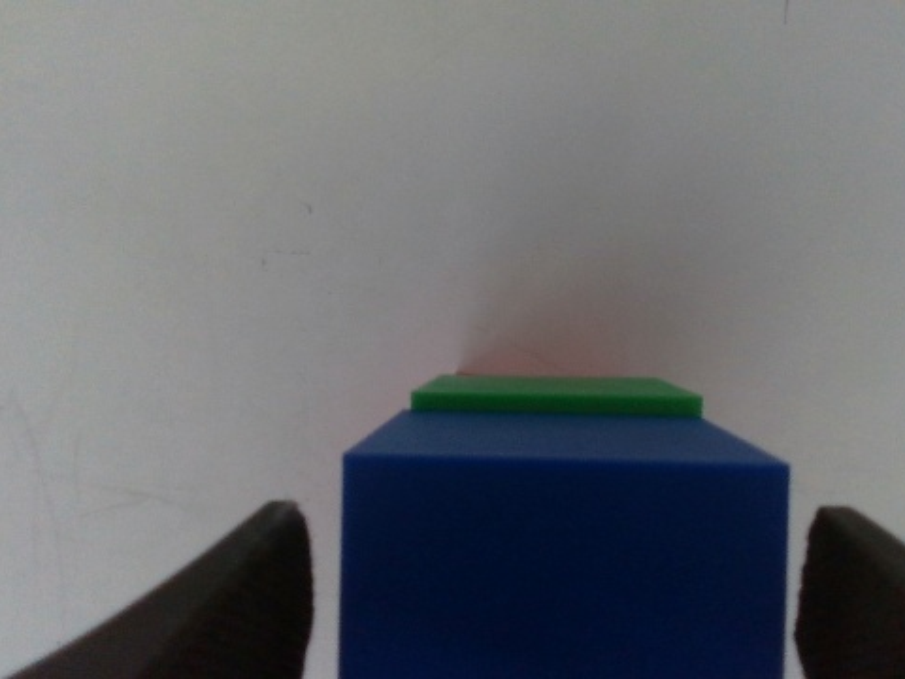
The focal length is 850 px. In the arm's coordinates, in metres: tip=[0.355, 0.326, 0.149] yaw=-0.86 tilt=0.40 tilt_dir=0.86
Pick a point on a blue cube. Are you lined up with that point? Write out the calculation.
Blue cube: pixel (564, 547)
Going straight down, the gripper lands at: (556, 565)
Gap right in the picture: about 0.002 m
Gap up in the picture: about 0.002 m
Picture right, in the arm's axes = (cos(yaw), sin(yaw)) = (cos(-0.86), sin(-0.86)) = (0.652, -0.758)
Picture up, in the arm's axes = (-sin(yaw), cos(yaw)) = (0.758, 0.652)
Move = gap right * picture right + gap up * picture up = 0.002 * (0.652, -0.758) + 0.002 * (0.758, 0.652) = (0.003, 0.000) m
New position = tip + move = (0.355, 0.326) + (0.003, 0.000) = (0.358, 0.326) m
Length of the move = sqrt(0.003^2 + 0.000^2) = 0.003 m
Lined up (within 0.02 m)? 0.003 < 0.02, so yes
